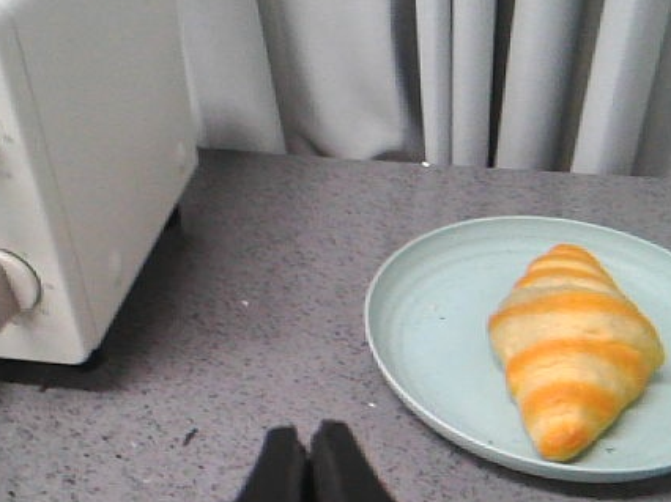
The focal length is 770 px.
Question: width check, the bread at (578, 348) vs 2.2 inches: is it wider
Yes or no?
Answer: yes

